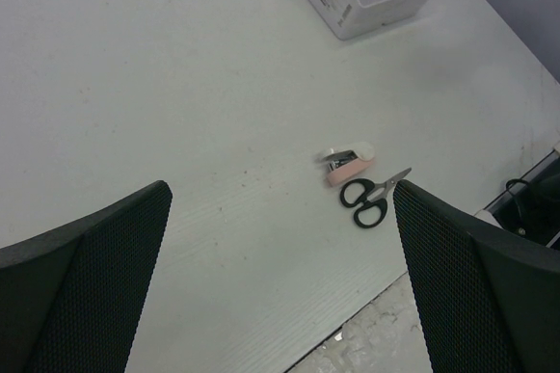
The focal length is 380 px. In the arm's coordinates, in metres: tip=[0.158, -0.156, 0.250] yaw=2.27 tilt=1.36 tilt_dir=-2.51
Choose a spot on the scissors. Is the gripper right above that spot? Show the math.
Scissors: pixel (379, 201)
Where the gripper would land: (212, 291)
Error right in the picture ~ 0.186 m
Error up in the picture ~ 0.108 m
Picture right, in the arm's axes = (cos(yaw), sin(yaw)) = (cos(2.27), sin(2.27)) = (-0.644, 0.765)
Picture up, in the arm's axes = (-sin(yaw), cos(yaw)) = (-0.765, -0.644)
Move = error right * picture right + error up * picture up = 0.186 * (-0.644, 0.765) + 0.108 * (-0.765, -0.644) = (-0.202, 0.073) m
Target = tip + move = (0.158, -0.156) + (-0.202, 0.073) = (-0.044, -0.083) m
Length of the move = sqrt((-0.202)**2 + 0.073**2) = 0.215 m
Lined up (within 0.02 m)? 0.215 >= 0.02, so no
